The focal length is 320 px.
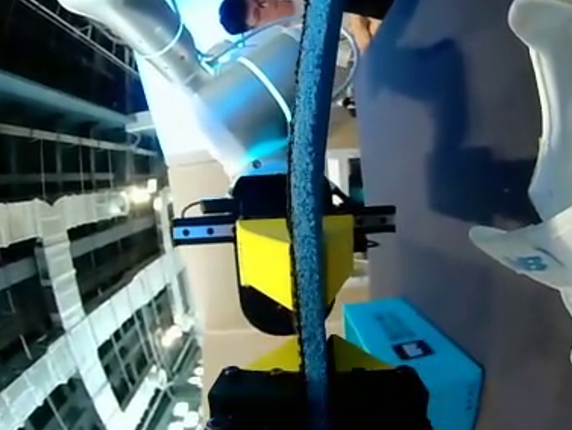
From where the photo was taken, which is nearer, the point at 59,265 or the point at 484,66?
the point at 484,66

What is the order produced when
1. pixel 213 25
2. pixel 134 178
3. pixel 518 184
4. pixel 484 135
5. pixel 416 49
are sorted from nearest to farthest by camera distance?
1. pixel 518 184
2. pixel 484 135
3. pixel 416 49
4. pixel 213 25
5. pixel 134 178

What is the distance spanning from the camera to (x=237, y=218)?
0.189 m

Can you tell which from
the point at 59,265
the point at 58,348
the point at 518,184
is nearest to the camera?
the point at 518,184

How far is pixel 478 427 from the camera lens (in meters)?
0.332

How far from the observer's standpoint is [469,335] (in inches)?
15.21

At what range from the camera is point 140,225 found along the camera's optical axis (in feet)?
20.474

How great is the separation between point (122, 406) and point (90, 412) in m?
0.879

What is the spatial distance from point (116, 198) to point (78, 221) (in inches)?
45.56

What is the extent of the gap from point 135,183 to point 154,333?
311.9 centimetres

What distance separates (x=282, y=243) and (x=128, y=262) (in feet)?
21.658

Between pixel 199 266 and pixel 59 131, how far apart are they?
405.2cm

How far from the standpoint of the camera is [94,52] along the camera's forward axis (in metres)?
4.571

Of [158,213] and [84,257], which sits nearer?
[84,257]

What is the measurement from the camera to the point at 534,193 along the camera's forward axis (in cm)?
13.0

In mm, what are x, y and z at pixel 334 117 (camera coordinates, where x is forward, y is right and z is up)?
(2111, 324, 666)

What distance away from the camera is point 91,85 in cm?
455.6

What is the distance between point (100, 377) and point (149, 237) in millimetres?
3178

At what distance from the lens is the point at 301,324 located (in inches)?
2.82

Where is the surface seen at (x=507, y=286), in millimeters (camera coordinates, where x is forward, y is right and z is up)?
(301, 254, -84)

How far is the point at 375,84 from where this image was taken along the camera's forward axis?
0.737m

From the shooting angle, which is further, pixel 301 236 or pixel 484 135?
pixel 484 135

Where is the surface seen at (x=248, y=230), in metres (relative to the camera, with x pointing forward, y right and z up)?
(0.119, -0.014, -0.006)
